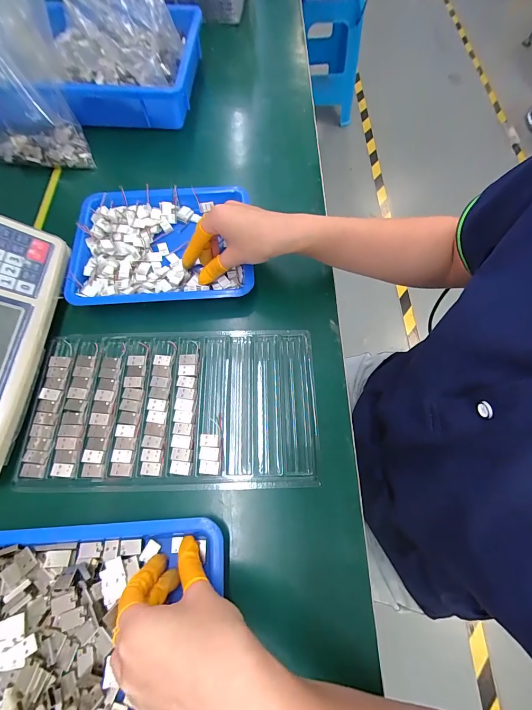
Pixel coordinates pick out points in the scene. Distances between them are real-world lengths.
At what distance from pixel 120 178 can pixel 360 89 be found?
1.78 meters

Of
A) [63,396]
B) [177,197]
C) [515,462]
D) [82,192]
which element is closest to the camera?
[515,462]

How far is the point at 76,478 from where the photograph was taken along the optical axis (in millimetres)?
300

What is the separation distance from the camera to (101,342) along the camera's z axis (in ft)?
1.17

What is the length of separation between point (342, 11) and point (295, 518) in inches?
75.43

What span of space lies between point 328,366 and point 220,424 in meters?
0.13

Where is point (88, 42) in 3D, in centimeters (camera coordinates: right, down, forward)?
(-28.3, -49.6, 50.4)

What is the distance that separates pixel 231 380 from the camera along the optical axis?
0.35 meters

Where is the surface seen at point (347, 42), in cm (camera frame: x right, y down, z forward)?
(36.8, -140.8, 143.0)

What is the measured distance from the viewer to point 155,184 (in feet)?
1.95

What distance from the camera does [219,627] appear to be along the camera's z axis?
198 millimetres

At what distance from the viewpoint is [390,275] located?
376 millimetres

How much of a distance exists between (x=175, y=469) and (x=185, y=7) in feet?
2.41

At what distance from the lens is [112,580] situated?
261mm

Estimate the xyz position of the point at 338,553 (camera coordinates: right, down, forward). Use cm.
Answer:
(6.5, 17.7, 28.3)

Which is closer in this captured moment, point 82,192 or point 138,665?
point 138,665

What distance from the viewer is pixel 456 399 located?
0.736 feet

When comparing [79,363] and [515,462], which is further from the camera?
[79,363]

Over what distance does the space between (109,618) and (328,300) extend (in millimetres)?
366

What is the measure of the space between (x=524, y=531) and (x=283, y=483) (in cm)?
18.3

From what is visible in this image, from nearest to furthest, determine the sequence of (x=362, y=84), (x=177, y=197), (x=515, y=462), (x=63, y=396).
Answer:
(x=515, y=462)
(x=63, y=396)
(x=177, y=197)
(x=362, y=84)

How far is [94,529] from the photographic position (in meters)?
0.27

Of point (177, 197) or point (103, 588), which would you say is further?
point (177, 197)
